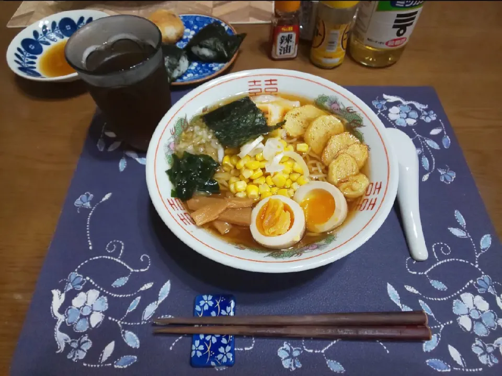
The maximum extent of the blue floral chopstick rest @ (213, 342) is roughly 54 millimetres.
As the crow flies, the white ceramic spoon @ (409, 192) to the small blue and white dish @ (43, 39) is 469 millimetres.
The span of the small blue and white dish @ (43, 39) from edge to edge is 122 millimetres.
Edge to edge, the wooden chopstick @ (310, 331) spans 8 millimetres.
